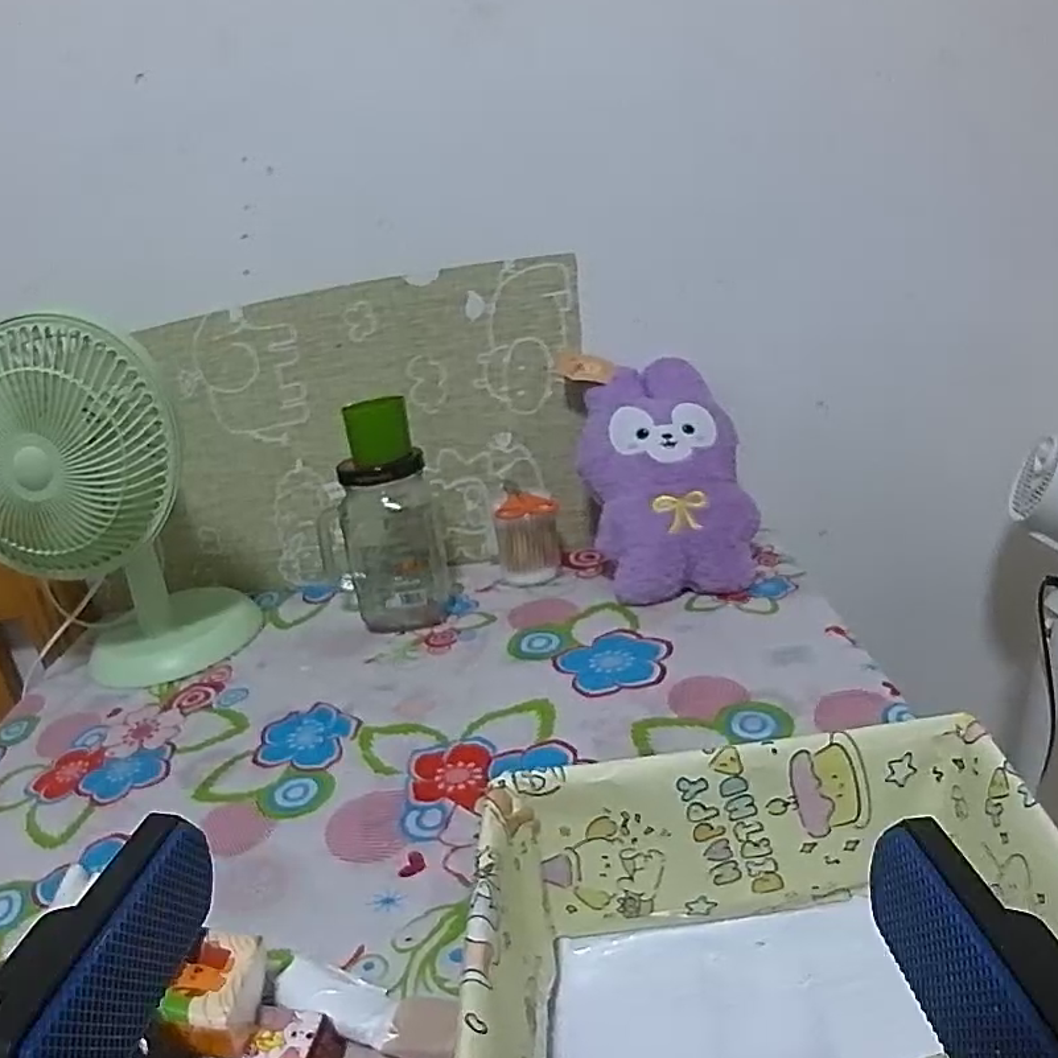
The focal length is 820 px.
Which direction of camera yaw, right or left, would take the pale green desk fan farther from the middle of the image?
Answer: right
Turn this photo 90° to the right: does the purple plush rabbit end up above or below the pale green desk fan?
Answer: below
